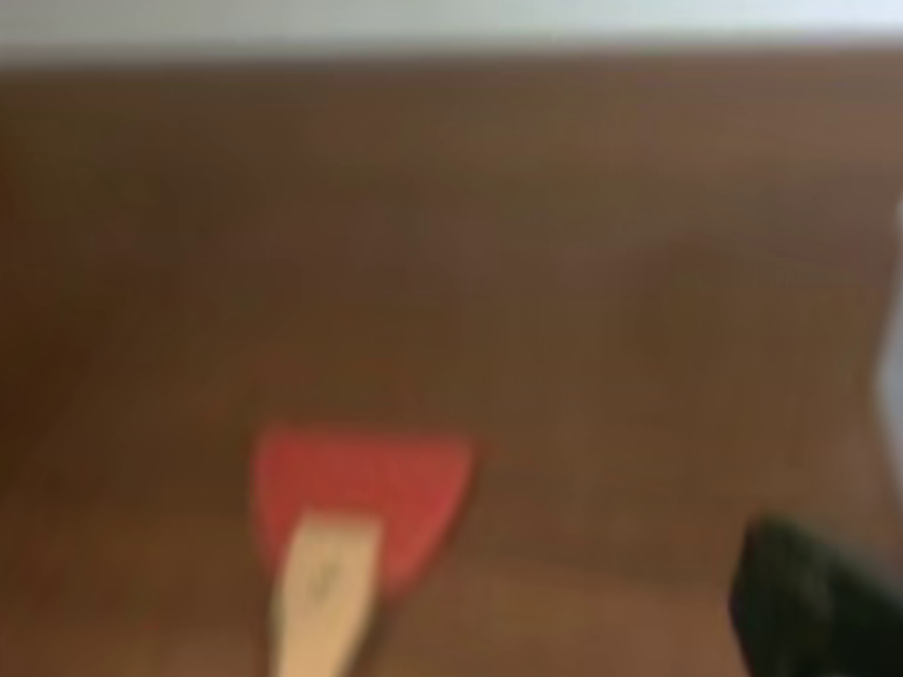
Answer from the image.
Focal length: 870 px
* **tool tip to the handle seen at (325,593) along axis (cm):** 16.2
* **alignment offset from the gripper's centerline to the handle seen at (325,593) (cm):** 0.2 left, 18.0 down
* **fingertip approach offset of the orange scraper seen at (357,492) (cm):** 21.2
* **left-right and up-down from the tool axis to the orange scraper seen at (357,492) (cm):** 1.1 right, 17.5 down
